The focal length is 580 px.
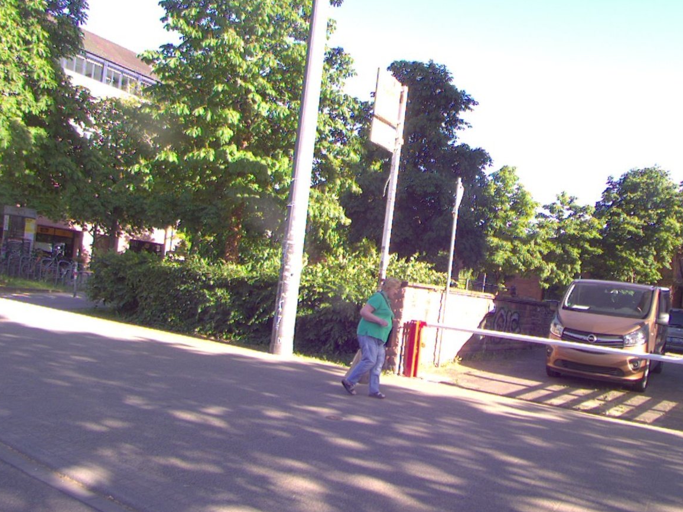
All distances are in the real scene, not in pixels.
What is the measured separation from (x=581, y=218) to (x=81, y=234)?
163ft

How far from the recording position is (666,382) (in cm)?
1122

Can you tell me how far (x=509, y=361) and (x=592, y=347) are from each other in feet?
14.5

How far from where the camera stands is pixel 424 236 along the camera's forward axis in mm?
22484

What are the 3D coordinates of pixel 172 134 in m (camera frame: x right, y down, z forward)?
(-3.90, -2.72, 14.62)

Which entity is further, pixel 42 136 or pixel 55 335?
pixel 42 136

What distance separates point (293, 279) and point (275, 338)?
1.13 m

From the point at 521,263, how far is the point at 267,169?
71.2 ft

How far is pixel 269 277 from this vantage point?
505 inches

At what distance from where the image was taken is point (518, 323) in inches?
558

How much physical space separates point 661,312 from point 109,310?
13.4 meters

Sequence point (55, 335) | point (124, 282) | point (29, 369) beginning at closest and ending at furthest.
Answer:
point (29, 369) → point (55, 335) → point (124, 282)

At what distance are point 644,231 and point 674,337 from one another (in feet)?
48.4

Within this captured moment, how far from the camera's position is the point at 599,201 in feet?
117

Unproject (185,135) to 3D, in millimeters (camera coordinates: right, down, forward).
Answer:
(-3588, -2690, 14487)

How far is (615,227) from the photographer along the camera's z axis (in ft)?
108

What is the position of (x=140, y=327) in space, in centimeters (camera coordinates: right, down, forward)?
(-438, 155, 1342)

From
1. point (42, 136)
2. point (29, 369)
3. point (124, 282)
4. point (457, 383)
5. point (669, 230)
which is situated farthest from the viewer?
point (669, 230)

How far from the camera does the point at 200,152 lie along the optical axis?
14.7 meters

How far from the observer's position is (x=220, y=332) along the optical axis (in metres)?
12.8

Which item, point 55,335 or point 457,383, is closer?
point 457,383

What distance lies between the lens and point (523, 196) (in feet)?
108

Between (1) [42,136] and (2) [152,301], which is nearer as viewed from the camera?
(2) [152,301]
